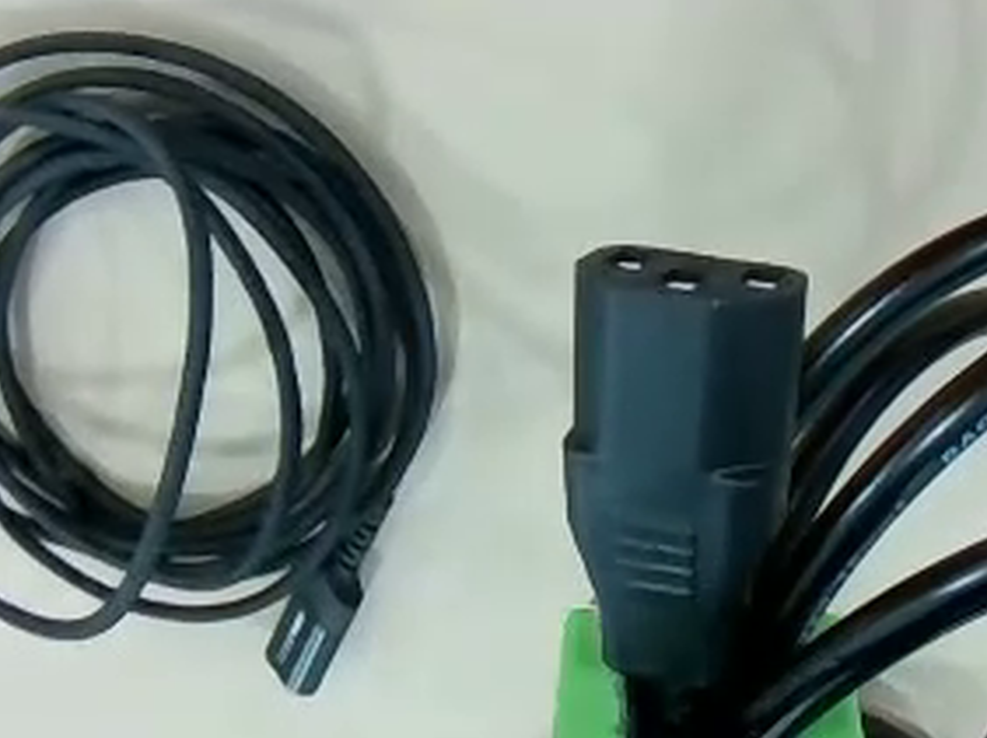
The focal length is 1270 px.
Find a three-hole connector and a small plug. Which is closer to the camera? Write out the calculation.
Three-hole connector: pixel (666, 431), depth ≈ 11.9 cm
Small plug: pixel (316, 631), depth ≈ 29.1 cm
Compare the depths: 11.9 < 29.1
Closer to the camera: three-hole connector
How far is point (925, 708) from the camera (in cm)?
31.6
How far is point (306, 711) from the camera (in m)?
0.317
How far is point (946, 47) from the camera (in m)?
0.247
